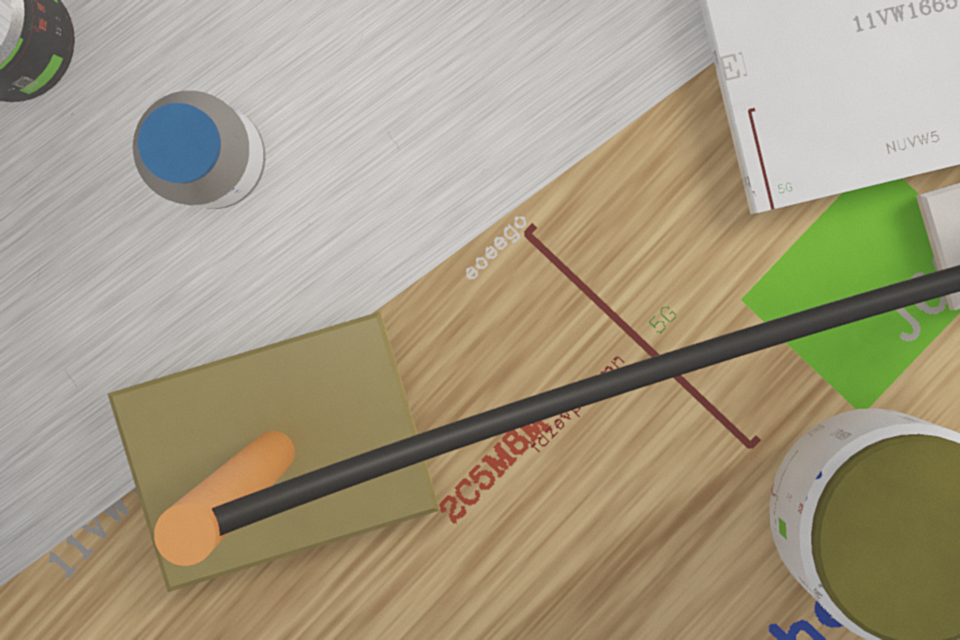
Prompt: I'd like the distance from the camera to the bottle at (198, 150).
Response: 99.2 centimetres

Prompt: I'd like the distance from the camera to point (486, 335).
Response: 112.9 centimetres

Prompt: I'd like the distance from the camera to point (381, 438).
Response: 111.4 centimetres

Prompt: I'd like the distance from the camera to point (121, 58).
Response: 112.5 centimetres

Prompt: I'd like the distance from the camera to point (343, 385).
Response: 111.3 centimetres

